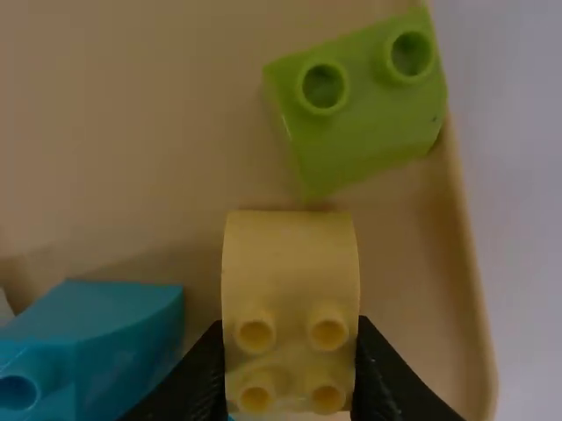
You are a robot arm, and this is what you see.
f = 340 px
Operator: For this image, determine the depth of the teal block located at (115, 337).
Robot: 2.7in
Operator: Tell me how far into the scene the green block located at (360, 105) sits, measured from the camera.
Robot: 2.6in
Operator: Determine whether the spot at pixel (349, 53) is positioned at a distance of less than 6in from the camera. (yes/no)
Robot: Yes
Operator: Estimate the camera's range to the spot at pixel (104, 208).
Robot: 3.7in
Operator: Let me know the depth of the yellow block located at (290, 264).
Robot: 3.1in
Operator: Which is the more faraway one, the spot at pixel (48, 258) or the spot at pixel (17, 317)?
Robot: The spot at pixel (48, 258)
